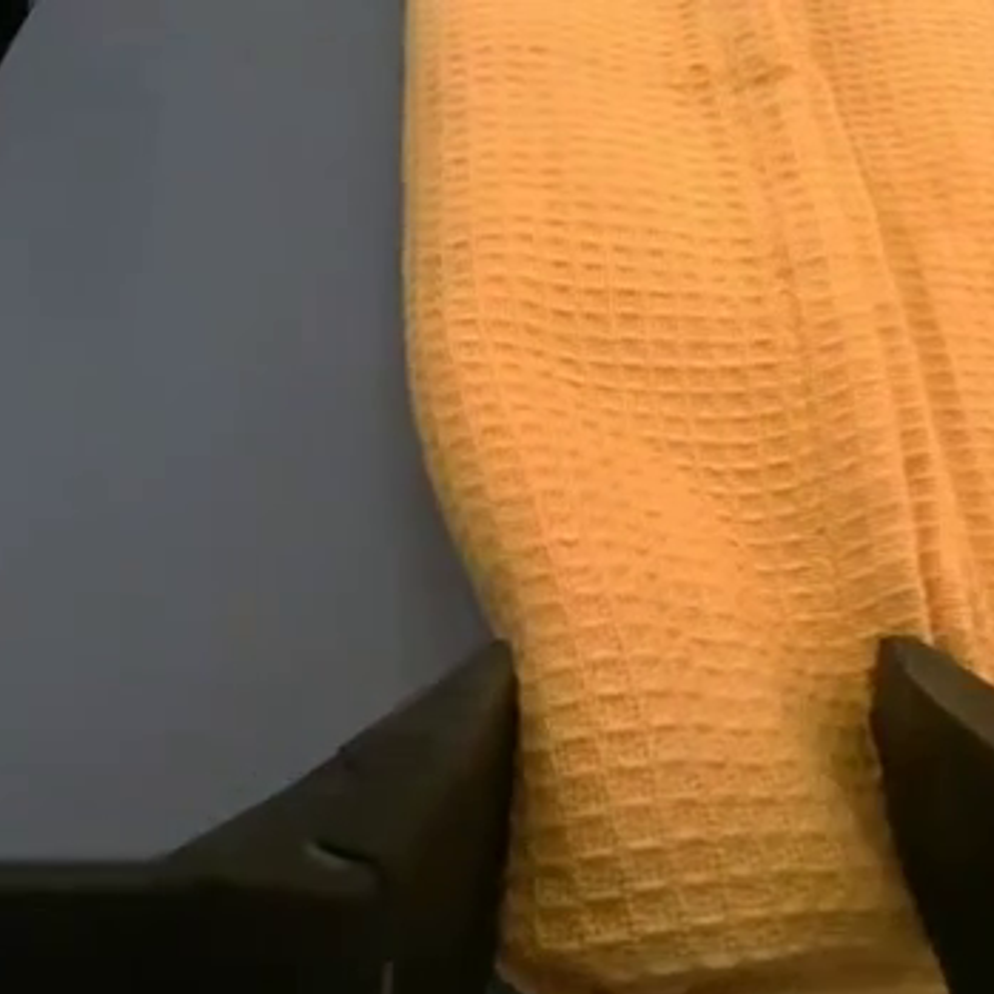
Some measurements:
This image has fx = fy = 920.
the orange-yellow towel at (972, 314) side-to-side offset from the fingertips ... Right: 42 mm.
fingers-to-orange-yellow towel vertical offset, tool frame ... Up: 36 mm.
